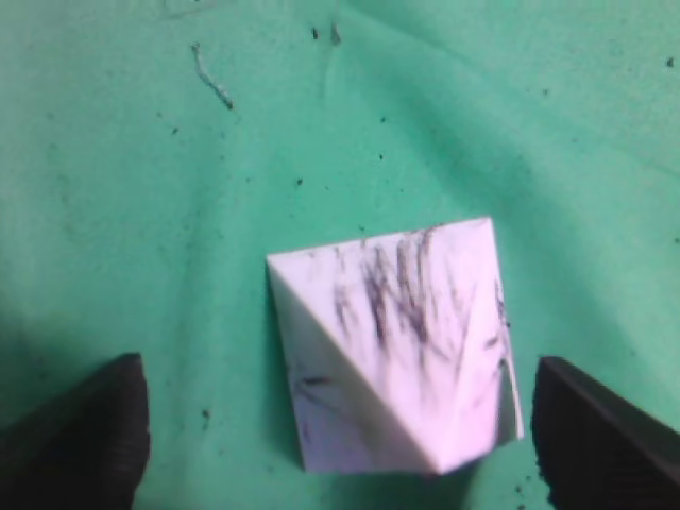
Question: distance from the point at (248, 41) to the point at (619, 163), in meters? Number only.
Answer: 0.115

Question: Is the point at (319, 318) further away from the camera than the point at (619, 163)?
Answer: nope

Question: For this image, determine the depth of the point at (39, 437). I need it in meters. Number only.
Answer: 0.080

